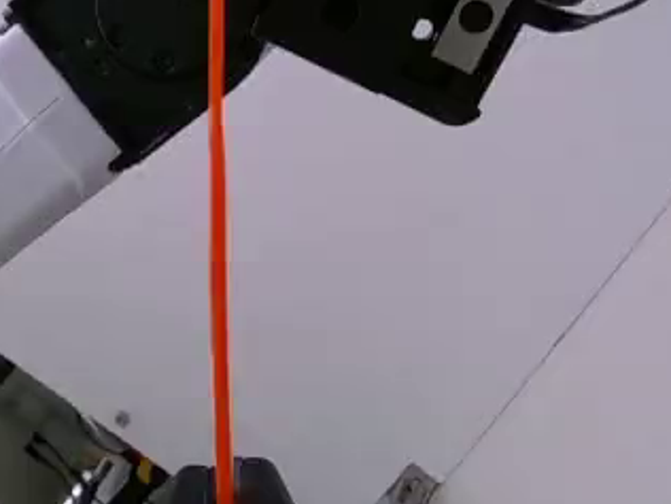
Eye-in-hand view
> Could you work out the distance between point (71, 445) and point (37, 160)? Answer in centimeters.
190.0 centimeters
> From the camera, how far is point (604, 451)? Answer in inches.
26.4 inches
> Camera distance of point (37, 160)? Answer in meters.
0.236 meters
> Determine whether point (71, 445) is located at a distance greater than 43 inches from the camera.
yep
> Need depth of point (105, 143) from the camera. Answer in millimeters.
232 millimeters
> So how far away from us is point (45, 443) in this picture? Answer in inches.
77.9 inches
